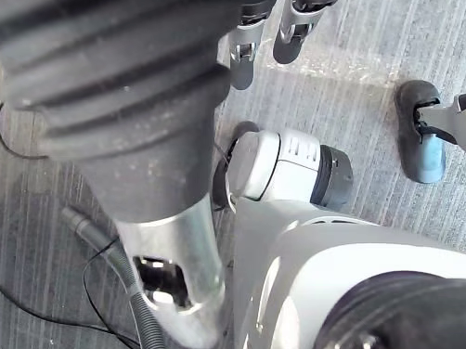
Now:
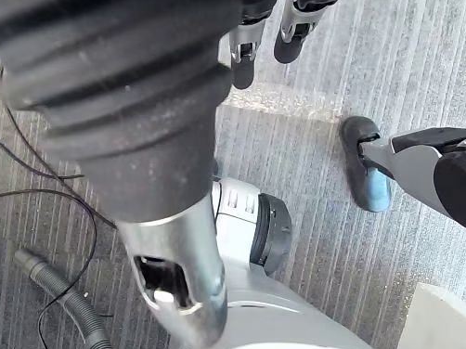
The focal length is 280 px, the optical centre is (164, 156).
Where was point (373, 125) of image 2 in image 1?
[433, 89]
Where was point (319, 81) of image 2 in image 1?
[375, 41]
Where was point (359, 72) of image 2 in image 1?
[421, 33]
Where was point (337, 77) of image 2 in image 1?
[395, 37]
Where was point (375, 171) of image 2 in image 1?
[431, 138]
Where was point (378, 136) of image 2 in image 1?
[438, 101]
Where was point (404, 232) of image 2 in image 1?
[456, 206]
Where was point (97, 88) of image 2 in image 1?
on the gripper
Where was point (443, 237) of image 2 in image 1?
out of view
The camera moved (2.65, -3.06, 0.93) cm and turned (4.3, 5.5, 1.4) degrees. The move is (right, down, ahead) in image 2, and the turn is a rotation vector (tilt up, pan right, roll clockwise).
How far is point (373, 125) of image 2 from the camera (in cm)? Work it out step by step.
In image 1: (433, 89)
Lens distortion: small
With the camera's turn undone = (433, 89) rotated by (-4.3, -5.5, -1.4) degrees = (381, 110)
Parallax in y = 110 − 125 = -15 px
Pixels from centre = 110 − 156 = -46 px
Depth = (focal length × move down − pixels from centre × move ahead) ÷ parallax = (280 × (-3.06) − (-46) × 0.93) ÷ (-15) = (-856.8 − (-42.78)) ÷ (-15) = -814.02 ÷ (-15) = 54.3 cm
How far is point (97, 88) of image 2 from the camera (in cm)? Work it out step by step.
In image 1: it moves with the camera, so can't triangulate
Estimated depth ≈ 5.3 cm
